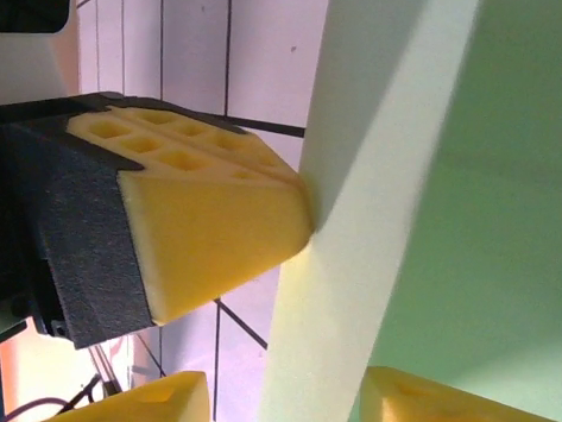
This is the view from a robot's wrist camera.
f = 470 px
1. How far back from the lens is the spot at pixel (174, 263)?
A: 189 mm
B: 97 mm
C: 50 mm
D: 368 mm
B
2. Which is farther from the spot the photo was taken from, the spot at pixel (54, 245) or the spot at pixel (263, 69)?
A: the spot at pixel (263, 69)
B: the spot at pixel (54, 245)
A
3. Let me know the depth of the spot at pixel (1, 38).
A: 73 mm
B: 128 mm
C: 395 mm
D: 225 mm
B
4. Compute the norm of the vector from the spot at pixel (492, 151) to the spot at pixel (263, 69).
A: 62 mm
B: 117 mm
B
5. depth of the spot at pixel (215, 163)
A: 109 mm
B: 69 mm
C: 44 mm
A
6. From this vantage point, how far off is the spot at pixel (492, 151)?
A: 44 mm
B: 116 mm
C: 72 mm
B
